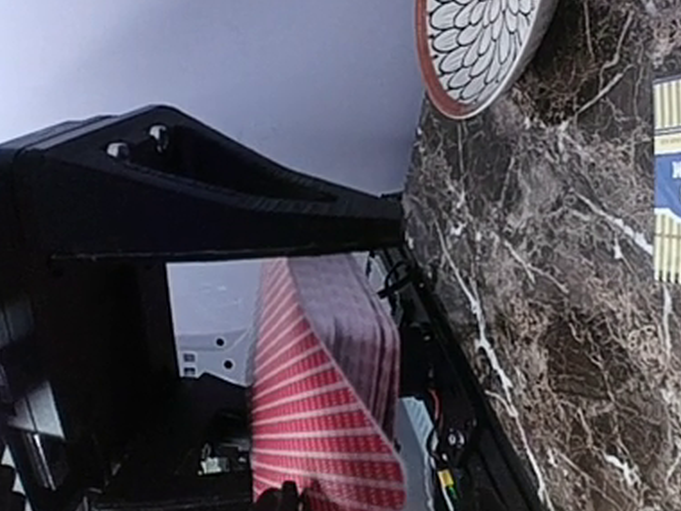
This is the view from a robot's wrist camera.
Q: distance camera the spot at (x=642, y=112)
[centimetres] A rough figure will do.
A: 28 centimeters
Q: Kindly provide the distance between the spot at (x=631, y=133) and the spot at (x=425, y=201). [centimetres] A rough figure will do.
A: 29 centimeters
Q: Is the spot at (x=425, y=201) farther from the camera than the spot at (x=67, y=402)?
A: Yes
Q: What distance separates the spot at (x=208, y=49) from the camera in centimetres? A rough figure will do.
A: 55 centimeters
Q: The spot at (x=583, y=391) — depth in centimetres? A rough figure will do.
A: 33 centimeters
